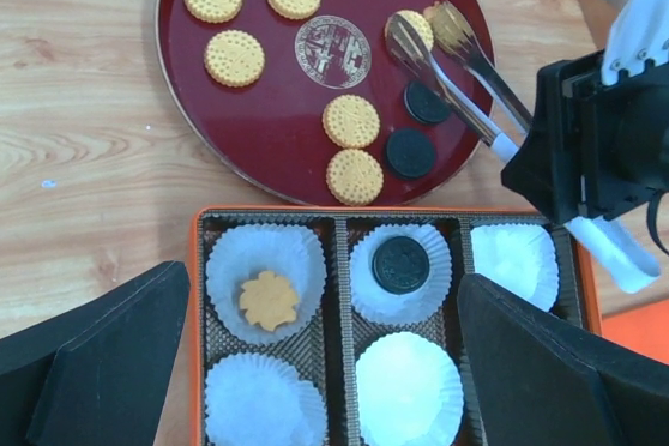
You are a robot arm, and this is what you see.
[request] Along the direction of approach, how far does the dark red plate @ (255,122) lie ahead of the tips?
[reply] About 247 mm
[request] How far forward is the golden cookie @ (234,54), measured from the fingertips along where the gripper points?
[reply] About 286 mm
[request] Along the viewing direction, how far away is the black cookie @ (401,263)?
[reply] About 420 mm
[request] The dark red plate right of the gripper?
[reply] No
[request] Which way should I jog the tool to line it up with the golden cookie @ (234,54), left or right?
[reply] Left
